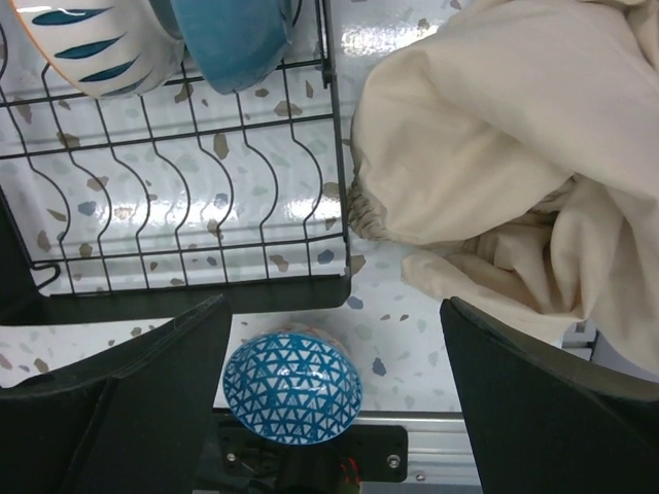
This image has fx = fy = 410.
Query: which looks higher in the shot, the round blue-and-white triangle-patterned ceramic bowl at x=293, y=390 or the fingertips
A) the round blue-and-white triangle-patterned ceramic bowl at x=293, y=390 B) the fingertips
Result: B)
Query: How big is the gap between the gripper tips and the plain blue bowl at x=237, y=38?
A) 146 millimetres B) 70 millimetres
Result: A)
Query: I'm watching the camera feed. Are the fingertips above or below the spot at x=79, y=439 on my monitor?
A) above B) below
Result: A)
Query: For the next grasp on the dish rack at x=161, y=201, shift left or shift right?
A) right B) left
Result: B)
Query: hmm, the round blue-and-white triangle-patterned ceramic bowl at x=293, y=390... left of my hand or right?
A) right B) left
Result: B)
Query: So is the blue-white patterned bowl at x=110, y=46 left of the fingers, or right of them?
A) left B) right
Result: A)
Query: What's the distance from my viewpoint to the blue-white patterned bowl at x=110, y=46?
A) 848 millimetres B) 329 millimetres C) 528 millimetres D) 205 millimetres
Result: D)
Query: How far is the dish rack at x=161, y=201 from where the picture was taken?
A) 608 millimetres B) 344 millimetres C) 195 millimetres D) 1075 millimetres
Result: B)
